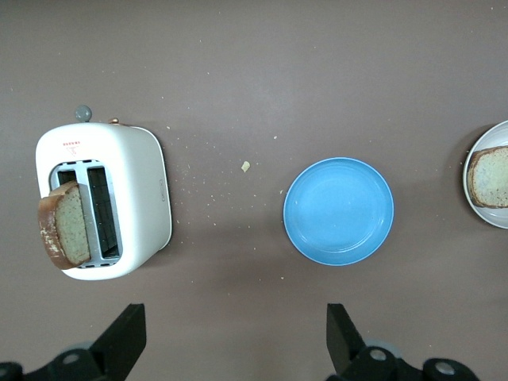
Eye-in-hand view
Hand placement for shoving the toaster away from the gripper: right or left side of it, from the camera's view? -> right
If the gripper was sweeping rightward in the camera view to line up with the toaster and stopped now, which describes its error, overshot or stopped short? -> overshot
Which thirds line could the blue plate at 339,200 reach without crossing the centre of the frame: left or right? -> right
